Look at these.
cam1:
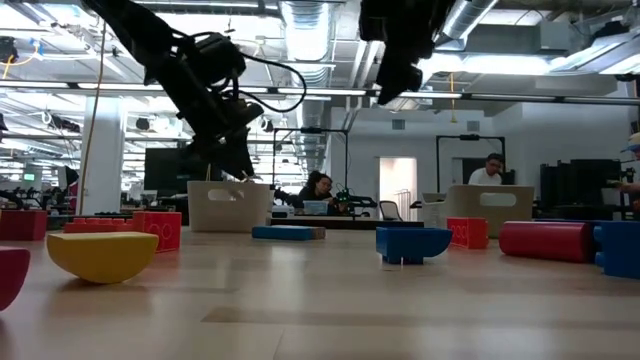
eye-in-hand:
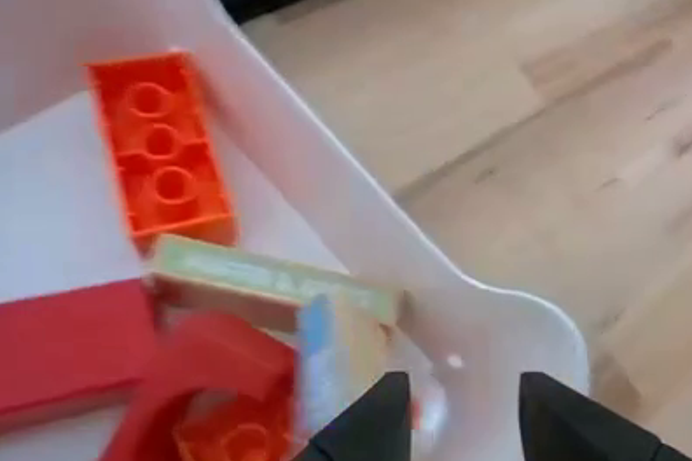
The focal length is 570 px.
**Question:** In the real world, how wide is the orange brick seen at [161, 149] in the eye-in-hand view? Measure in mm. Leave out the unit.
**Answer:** 32

